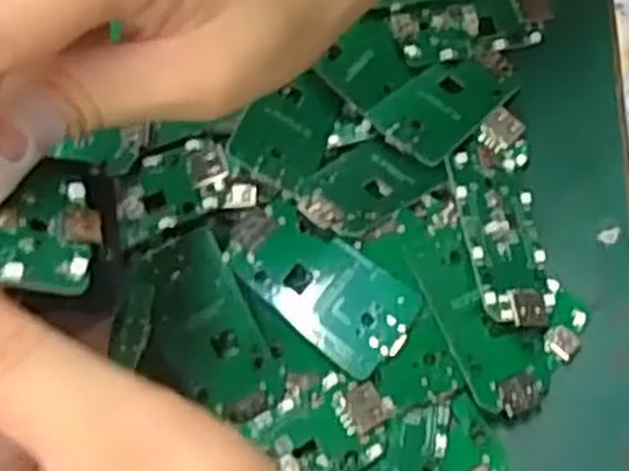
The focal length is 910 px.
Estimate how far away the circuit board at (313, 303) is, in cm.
29.0
